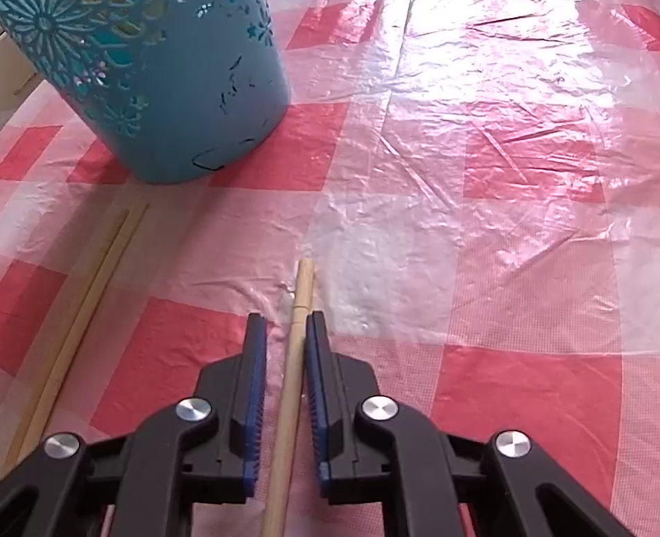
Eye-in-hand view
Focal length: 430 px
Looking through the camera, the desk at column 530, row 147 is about 15 cm away.
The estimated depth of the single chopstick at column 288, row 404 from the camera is 12 cm.
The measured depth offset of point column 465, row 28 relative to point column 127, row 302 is 5 cm.
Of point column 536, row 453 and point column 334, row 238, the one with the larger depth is point column 334, row 238.
